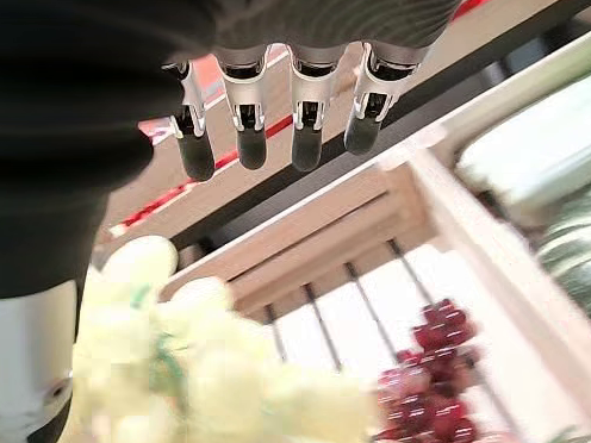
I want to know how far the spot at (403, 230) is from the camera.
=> The spot at (403, 230) sits 22.8 inches from the camera.
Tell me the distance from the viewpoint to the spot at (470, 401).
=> The range from the camera to the spot at (470, 401) is 16.8 inches.
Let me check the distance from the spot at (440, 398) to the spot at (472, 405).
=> The direct distance between the spot at (440, 398) and the spot at (472, 405) works out to 2.1 inches.
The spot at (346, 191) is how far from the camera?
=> The estimated depth of the spot at (346, 191) from the camera is 19.8 inches.
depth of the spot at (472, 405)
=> The depth of the spot at (472, 405) is 16.7 inches.
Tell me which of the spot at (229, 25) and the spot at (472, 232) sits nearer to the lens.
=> Of the spot at (229, 25) and the spot at (472, 232), the shallower in depth is the spot at (229, 25).
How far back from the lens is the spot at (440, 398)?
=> The estimated depth of the spot at (440, 398) from the camera is 15.8 inches.
